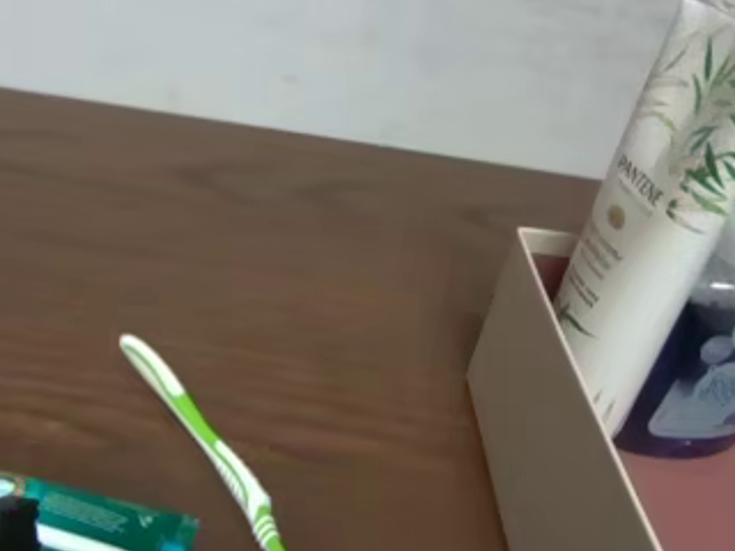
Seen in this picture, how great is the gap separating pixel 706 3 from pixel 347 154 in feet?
1.18

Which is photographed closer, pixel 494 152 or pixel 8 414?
pixel 8 414

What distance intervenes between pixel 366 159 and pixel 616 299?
33.5 centimetres

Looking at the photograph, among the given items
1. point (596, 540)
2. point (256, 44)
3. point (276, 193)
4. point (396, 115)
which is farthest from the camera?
point (396, 115)

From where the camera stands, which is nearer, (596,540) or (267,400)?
(596,540)

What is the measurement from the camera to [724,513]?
0.34 m

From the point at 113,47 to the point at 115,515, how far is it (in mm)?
402

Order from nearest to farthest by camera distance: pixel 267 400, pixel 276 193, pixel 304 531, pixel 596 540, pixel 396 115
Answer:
pixel 596 540 < pixel 304 531 < pixel 267 400 < pixel 276 193 < pixel 396 115

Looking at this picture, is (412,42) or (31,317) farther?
(412,42)

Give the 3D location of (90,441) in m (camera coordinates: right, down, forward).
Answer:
(-0.114, 0.068, 0.309)

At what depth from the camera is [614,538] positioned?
0.729ft

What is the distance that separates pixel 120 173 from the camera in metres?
0.50

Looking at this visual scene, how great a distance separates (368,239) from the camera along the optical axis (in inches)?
19.31

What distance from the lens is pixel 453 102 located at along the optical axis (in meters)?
0.61

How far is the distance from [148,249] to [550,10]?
0.35 m

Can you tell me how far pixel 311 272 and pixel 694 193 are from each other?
9.51 inches

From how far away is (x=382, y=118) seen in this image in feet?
2.00

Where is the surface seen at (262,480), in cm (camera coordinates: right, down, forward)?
(-4.3, 8.5, 31.1)

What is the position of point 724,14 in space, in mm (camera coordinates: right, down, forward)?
(124, -91, 254)

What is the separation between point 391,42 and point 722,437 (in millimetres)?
371

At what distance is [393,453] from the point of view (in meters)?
0.34

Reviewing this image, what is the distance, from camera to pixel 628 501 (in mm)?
217

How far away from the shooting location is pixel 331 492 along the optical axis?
312mm
